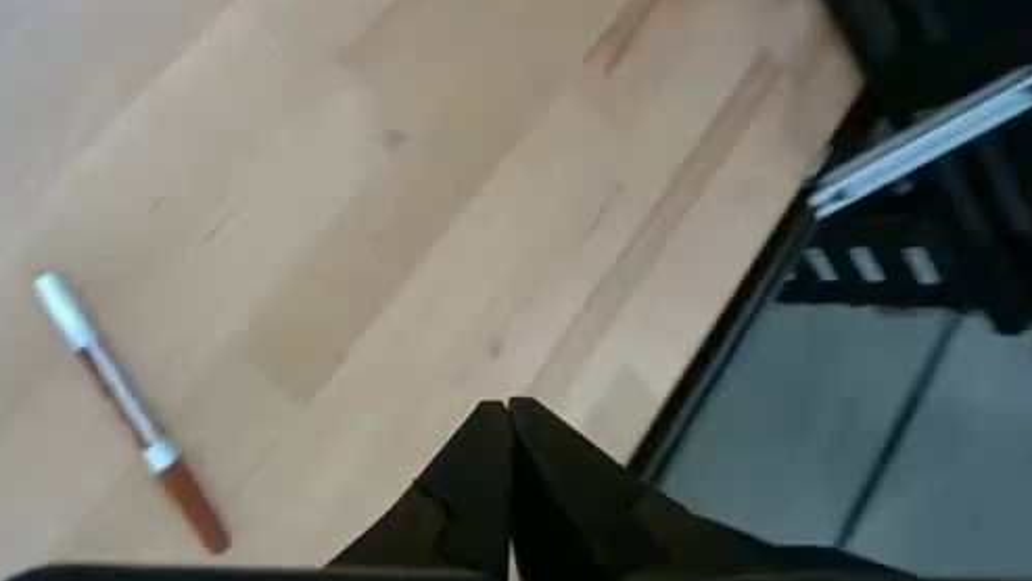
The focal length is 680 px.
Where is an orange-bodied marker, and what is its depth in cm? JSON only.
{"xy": [168, 465], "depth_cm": 28.3}
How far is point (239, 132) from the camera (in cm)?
28.9
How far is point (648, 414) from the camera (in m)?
0.418
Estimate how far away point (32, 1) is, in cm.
24.9
